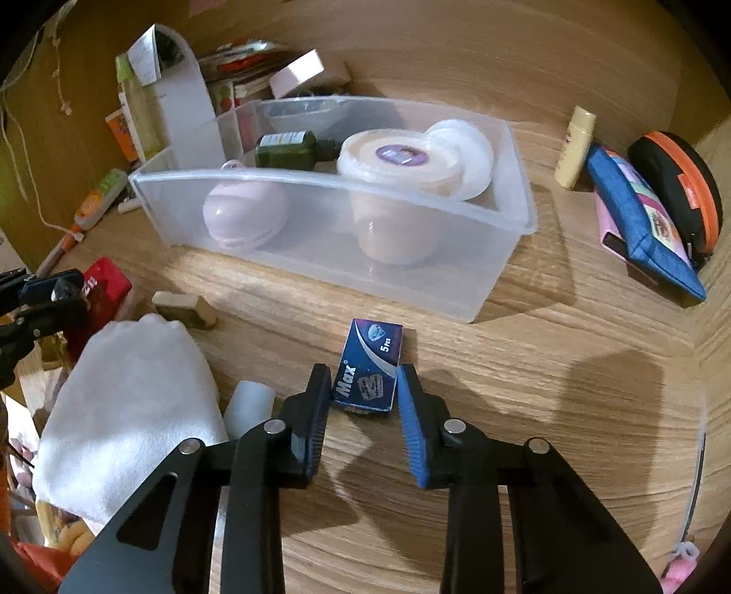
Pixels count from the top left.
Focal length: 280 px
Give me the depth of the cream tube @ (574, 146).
20.1 cm

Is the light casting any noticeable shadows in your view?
Yes, there are clear shadows on the surface, including those around your gripper.

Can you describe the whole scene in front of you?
Your open gripper is reaching towards a small dark blue box on a wooden surface. Behind it is a clear plastic bin holding a few containers, with pouches to the right and a white cloth to the left. More assorted items are crowded along the back left.

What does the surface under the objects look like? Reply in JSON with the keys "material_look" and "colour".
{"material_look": "wood grain", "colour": "light brown"}

